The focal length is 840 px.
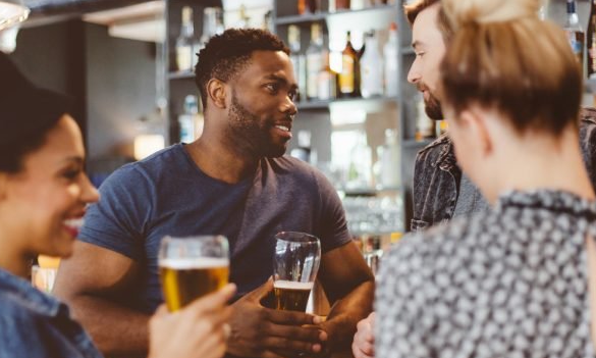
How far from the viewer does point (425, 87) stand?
1.96 m

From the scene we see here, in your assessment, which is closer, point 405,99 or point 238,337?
point 238,337

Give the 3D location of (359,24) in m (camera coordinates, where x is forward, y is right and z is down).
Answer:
(4.59, 0.33, -0.83)

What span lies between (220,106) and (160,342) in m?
1.35

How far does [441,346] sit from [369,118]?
403 centimetres

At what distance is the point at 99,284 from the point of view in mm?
2017

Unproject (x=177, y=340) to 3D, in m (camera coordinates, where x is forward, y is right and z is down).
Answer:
(1.07, -0.15, 0.21)

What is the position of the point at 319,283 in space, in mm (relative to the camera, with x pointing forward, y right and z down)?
(2528, 64, 311)

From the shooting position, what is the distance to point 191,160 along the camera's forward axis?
87.3 inches

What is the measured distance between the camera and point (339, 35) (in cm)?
477

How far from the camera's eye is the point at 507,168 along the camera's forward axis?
1.05 m

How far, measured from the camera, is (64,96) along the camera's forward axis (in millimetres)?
1234

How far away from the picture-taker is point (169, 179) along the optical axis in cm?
216

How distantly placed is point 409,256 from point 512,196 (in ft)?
0.49

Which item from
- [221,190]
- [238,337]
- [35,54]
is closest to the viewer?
[238,337]

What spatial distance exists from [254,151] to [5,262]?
1.15m

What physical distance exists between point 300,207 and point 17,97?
1.18 m

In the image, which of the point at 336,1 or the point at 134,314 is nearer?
the point at 134,314

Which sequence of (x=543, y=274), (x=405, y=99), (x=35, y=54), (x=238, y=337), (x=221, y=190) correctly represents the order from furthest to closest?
(x=35, y=54), (x=405, y=99), (x=221, y=190), (x=238, y=337), (x=543, y=274)

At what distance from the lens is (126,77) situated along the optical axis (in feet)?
32.7

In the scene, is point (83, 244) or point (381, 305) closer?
point (381, 305)

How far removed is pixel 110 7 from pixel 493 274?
5818 mm

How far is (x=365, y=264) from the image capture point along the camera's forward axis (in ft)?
7.73
